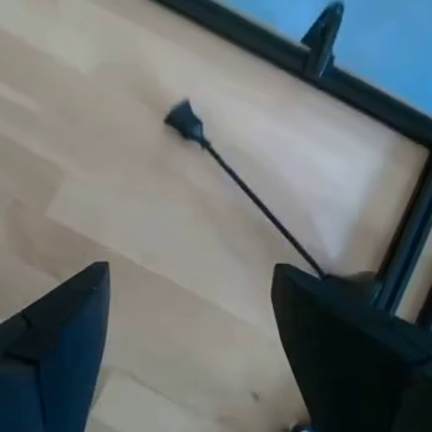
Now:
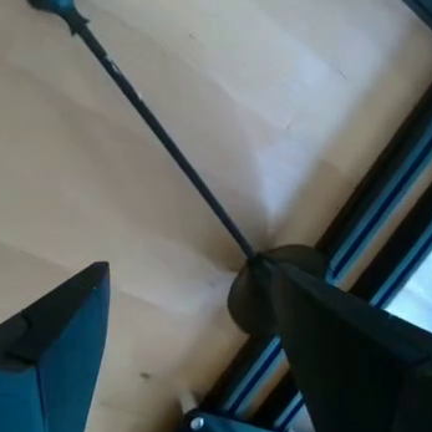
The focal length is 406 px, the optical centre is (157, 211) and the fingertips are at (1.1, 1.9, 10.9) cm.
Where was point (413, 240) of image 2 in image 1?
out of view
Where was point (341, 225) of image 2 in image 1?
[389, 261]
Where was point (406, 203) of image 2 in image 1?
out of view
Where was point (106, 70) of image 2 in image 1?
[222, 165]
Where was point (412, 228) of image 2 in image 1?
out of view
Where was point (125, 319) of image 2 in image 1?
[233, 341]
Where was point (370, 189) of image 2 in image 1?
[401, 237]
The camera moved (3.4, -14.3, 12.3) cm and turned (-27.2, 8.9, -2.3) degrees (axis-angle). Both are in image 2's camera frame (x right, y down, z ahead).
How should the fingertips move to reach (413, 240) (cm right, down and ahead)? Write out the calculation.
Same point in image 1: out of view, so can't triangulate
Depth by eye ≈ 29.2 cm
Right of the camera ≈ 18.7 cm
Down from the camera ≈ 2.1 cm
From the fingertips = (right, down, depth) - fingertips = (18.7, 2.1, 29.2) - (1.1, 1.9, 10.9) = (17.6, 0.2, 18.3) cm
Between the fingers? no
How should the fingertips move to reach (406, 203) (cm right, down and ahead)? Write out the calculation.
Same point in image 1: out of view, so can't triangulate
Depth by eye ≈ 28.9 cm
Right of the camera ≈ 17.9 cm
Down from the camera ≈ -0.6 cm
From the fingertips = (right, down, depth) - fingertips = (17.9, -0.6, 28.9) - (1.1, 1.9, 10.9) = (16.8, -2.5, 18.0) cm
Between the fingers? no
